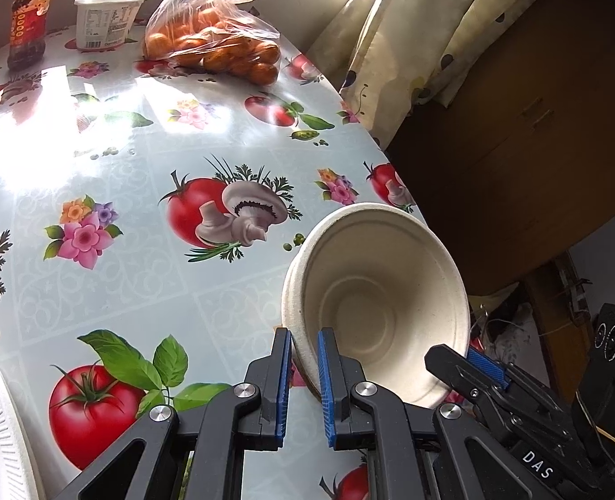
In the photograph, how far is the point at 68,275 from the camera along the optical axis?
0.120 meters

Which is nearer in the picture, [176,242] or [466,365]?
[466,365]

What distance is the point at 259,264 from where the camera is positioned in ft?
0.652

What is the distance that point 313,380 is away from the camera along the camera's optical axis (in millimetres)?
113

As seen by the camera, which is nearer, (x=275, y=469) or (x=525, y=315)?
(x=275, y=469)

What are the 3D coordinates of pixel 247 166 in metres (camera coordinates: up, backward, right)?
(0.077, -0.242, -0.055)

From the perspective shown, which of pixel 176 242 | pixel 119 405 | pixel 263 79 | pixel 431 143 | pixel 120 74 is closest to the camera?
pixel 119 405

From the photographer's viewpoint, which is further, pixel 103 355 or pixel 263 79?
pixel 263 79

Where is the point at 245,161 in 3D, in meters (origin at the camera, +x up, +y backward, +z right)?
(0.084, -0.245, -0.058)

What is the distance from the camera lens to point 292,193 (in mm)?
255

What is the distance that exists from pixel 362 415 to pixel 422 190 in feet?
3.308

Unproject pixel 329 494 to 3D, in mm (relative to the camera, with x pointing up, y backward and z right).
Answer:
(-165, -130, 16)

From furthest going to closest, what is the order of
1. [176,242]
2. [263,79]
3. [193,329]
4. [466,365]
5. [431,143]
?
[431,143] → [263,79] → [176,242] → [193,329] → [466,365]

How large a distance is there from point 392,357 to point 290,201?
0.519 ft

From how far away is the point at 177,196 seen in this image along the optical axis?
190mm

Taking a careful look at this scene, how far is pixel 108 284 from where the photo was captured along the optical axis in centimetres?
13.4

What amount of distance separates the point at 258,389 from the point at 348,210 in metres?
0.111

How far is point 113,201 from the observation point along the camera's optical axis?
6.27 inches

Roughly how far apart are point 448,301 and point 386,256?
0.056m

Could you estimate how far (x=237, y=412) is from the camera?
67 millimetres

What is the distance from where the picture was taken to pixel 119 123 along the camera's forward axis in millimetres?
192

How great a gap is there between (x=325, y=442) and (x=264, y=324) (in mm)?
93

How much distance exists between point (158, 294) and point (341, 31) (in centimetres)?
71.4
